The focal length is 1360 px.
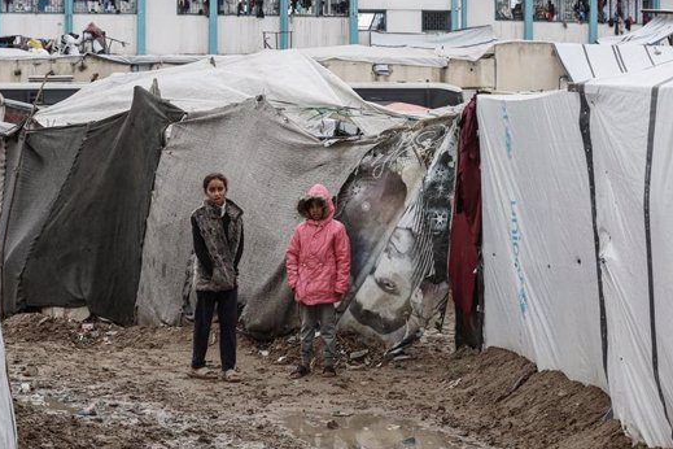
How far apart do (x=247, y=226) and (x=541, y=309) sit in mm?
4175

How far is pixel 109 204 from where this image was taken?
46.8ft

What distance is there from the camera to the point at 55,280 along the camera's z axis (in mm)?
14431

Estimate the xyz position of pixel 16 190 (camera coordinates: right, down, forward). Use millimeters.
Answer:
(-3552, -382, 15087)

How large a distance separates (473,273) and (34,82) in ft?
63.5

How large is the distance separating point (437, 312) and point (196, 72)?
314 inches

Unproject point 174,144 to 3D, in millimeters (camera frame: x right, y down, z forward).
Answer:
(-1650, -812, 13887)

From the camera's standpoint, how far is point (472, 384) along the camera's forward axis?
401 inches

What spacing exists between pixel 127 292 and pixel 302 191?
8.80 ft

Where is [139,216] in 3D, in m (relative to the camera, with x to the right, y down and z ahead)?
(-2.03, -0.09, 14.06)

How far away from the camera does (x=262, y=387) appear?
35.4 feet

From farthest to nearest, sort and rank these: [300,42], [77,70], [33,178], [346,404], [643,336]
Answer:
1. [300,42]
2. [77,70]
3. [33,178]
4. [346,404]
5. [643,336]

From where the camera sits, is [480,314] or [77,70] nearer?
[480,314]

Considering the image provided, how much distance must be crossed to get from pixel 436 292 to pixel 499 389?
187cm

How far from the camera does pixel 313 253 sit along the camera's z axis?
36.4 ft

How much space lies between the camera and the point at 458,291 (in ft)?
36.7

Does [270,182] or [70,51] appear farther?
[70,51]

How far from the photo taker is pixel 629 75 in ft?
25.1

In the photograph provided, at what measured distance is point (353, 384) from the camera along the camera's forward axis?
35.5 ft

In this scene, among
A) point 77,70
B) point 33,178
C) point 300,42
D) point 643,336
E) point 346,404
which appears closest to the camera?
point 643,336

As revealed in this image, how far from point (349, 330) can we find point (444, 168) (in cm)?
166

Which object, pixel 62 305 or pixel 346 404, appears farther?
pixel 62 305

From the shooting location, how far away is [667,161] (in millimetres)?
6615
